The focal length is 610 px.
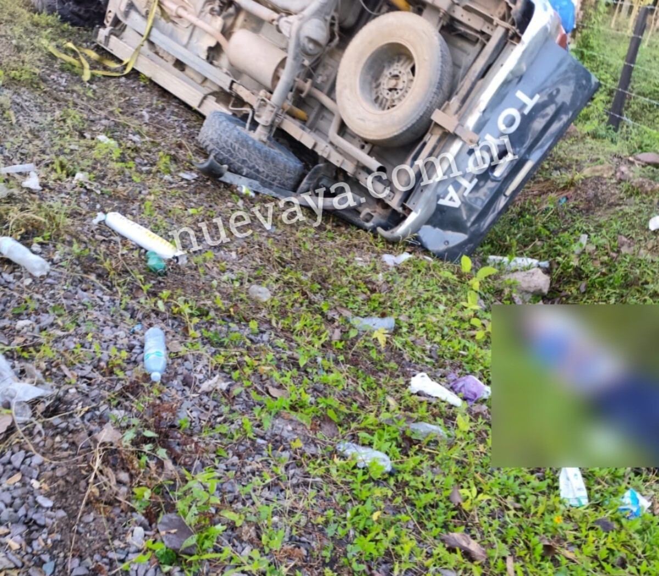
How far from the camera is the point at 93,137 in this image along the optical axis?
4.32 metres

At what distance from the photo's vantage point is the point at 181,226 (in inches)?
146

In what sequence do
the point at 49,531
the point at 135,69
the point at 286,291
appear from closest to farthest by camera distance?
1. the point at 49,531
2. the point at 286,291
3. the point at 135,69

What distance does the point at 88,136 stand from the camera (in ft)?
14.1

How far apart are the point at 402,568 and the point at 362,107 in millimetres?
3137

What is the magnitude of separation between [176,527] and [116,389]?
642mm

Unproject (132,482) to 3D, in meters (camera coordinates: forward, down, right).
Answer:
(2.11, 0.67, -0.68)

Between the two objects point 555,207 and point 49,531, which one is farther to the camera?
point 555,207

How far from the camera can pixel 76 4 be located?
603 cm

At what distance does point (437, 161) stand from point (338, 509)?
2.66 metres

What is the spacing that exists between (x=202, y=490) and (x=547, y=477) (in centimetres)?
158

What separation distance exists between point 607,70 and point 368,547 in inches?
320

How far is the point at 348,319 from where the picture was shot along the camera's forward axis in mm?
3498

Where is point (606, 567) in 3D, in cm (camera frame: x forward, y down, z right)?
(241, 110, 109)

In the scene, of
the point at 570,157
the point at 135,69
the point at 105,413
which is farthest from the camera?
the point at 570,157

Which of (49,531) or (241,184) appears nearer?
(49,531)

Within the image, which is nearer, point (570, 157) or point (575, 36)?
point (570, 157)

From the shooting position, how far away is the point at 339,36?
4844mm

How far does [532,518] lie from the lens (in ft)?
8.41

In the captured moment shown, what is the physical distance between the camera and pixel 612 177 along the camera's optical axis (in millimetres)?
6180

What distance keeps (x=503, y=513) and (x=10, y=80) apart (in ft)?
14.6

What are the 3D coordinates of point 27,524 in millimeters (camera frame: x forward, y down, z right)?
(1888, 731, -932)

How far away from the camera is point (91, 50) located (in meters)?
5.57
